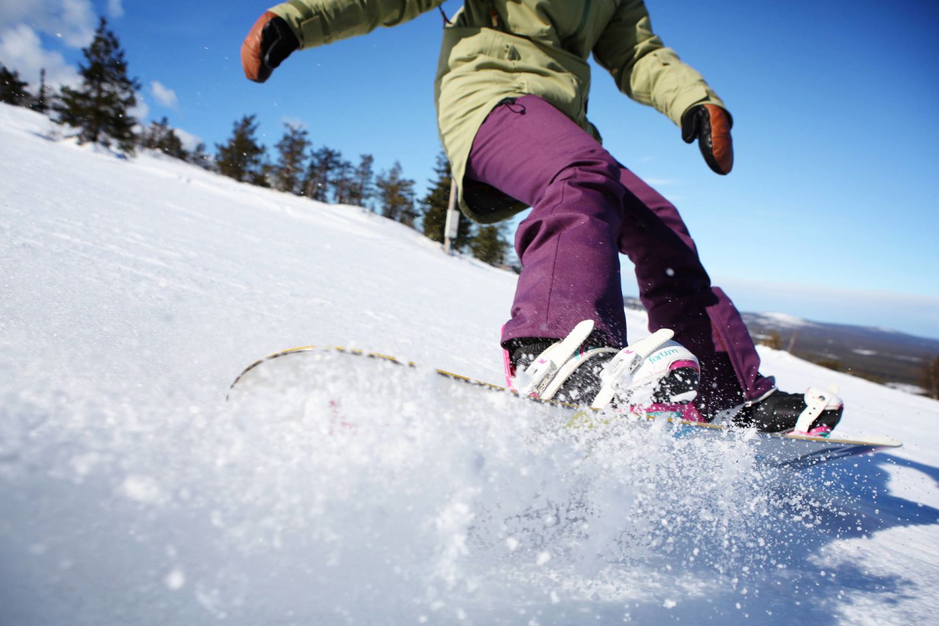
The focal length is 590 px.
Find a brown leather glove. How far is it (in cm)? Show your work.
Position in the image: (710, 134)
Edges: (696, 105), (729, 173)
Size in the image = √((729 - 696)² + (173 - 105)²) = 76 px
True size ≈ 16.1 cm
Depth = focal length · true size / size in the image = 590 · 16.1 / 76 = 125.0 cm
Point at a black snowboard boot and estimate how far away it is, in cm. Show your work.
Position in the image: (791, 412)
Edges: (731, 418), (843, 409)
Size in the image = √((843 - 731)² + (418 - 409)²) = 112 px
True size ≈ 22.7 cm
Depth = focal length · true size / size in the image = 590 · 22.7 / 112 = 119.6 cm
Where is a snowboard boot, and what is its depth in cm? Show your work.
Position in the image: (608, 373)
Edges: (506, 359), (696, 382)
Size in the image = √((696 - 506)² + (382 - 359)²) = 191 px
True size ≈ 28.3 cm
Depth = focal length · true size / size in the image = 590 · 28.3 / 191 = 87.4 cm
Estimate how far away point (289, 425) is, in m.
0.682
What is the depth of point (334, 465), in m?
0.661
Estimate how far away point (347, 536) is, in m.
0.620
